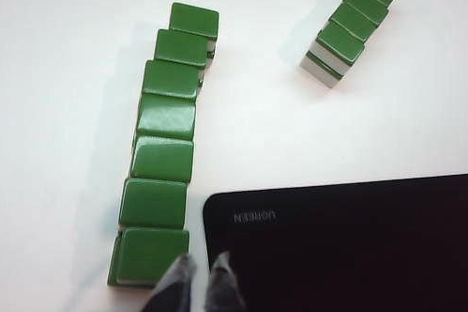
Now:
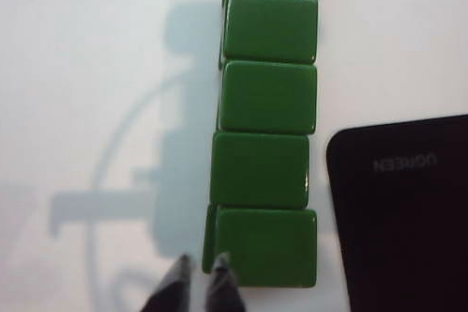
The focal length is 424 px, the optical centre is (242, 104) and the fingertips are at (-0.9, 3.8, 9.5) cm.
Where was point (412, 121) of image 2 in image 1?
[261, 190]
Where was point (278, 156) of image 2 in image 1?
[166, 195]
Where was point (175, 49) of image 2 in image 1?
[103, 136]
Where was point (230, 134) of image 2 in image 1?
[136, 181]
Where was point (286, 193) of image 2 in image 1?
[171, 218]
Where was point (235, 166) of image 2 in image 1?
[138, 201]
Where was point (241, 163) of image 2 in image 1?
[142, 199]
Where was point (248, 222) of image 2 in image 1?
[144, 237]
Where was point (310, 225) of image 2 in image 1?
[185, 239]
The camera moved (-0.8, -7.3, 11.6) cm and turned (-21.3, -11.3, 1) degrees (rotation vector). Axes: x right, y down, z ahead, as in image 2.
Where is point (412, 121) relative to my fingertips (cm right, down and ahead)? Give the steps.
Match in image 1: (261, 190)
Lens distortion: small
Without the rotation = (261, 190) rotated by (21.3, 11.3, -1) degrees = (347, 29)
Disparity in y = 29 - 121 = -92 px
Pixels from centre = 29 - 104 = -75 px
Depth = (focal length * move down - pixels from centre * move ahead) / disparity = (424 * (-7.3) - (-75) * 11.6) / (-92) = (-3095.2 - (-870)) / (-92) = -2225.2 / (-92) = 24.2 cm
Right of the camera = (x - centre x) * depth / focal length = (412 - 242) * 24.2 / 424 = 9.7 cm
Down from the camera = (y - centre y) * depth / focal length = (121 - 104) * 24.2 / 424 = 1.0 cm
From the fingertips = (right, down, depth) - fingertips = (9.7, 1.0, 24.2) - (-0.9, 3.8, 9.5) = (10.6, -2.8, 14.7) cm
Between the fingers? no
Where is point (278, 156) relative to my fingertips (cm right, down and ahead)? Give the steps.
Match in image 1: (166, 195)
Lens distortion: small
Without the rotation = (166, 195) rotated by (21.3, 11.3, -1) degrees = (252, 35)
Disparity in y = 35 - 156 = -121 px
Pixels from centre = 35 - 104 = -69 px
Depth = (focal length * move down - pixels from centre * move ahead) / disparity = (424 * (-7.3) - (-69) * 11.6) / (-121) = (-3095.2 - (-800.4)) / (-121) = -2294.8 / (-121) = 19.0 cm
Right of the camera = (x - centre x) * depth / focal length = (278 - 242) * 19.0 / 424 = 1.6 cm
Down from the camera = (y - centre y) * depth / focal length = (156 - 104) * 19.0 / 424 = 2.3 cm
From the fingertips = (right, down, depth) - fingertips = (1.6, 2.3, 19.0) - (-0.9, 3.8, 9.5) = (2.5, -1.5, 9.5) cm
Between the fingers? no
